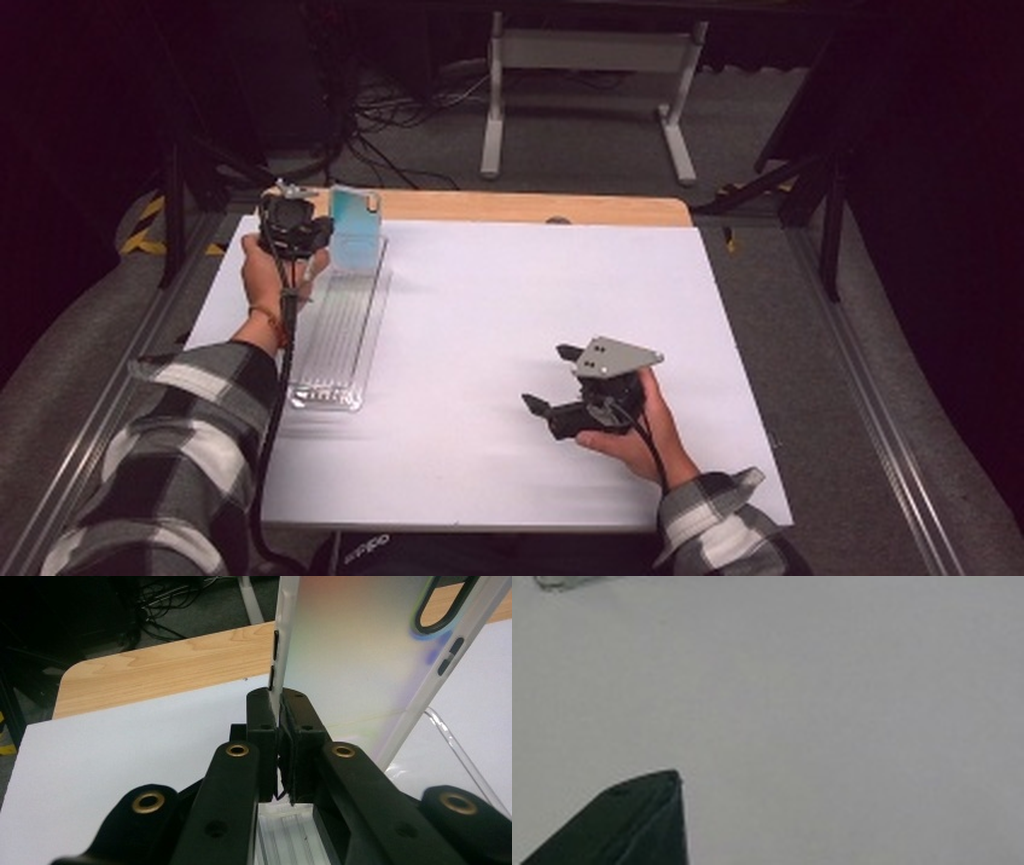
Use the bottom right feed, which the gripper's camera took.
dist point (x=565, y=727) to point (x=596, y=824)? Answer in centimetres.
About 16.4 cm.
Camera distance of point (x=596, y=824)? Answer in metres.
About 0.080 m.
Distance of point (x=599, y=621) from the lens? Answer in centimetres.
About 28.4 cm.
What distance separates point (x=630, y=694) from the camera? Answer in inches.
About 9.8 in.
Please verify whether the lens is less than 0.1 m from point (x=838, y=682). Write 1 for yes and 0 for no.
0
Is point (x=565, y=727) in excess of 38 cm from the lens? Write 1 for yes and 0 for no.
0
